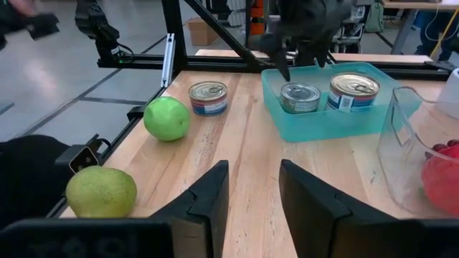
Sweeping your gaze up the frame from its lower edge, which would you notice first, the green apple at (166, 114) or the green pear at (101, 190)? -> the green pear
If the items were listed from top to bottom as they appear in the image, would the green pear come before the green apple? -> no
